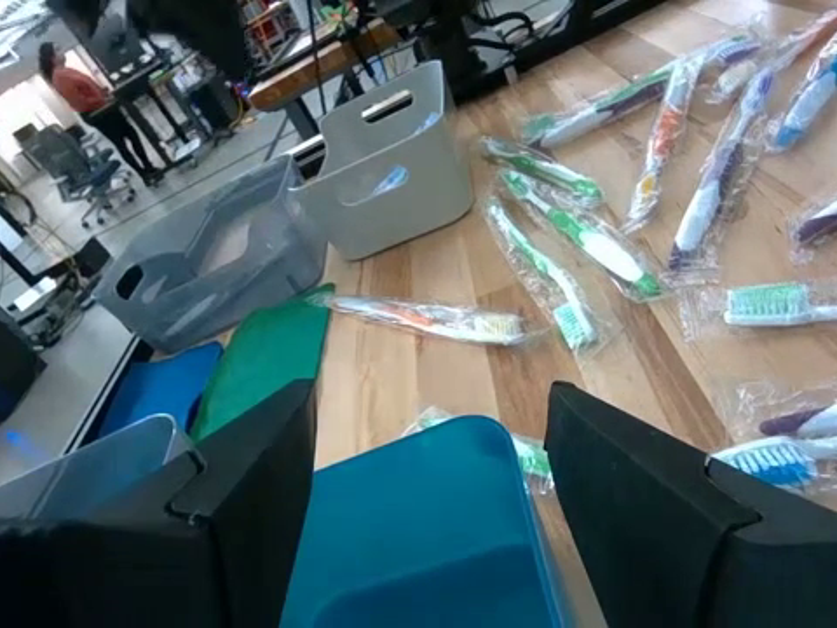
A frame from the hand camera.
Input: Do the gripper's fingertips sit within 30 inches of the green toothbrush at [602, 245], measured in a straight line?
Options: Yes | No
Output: Yes
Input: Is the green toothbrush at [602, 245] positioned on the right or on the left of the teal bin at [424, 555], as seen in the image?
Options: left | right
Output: right
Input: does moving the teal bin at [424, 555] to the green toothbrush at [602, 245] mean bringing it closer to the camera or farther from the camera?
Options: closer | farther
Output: farther
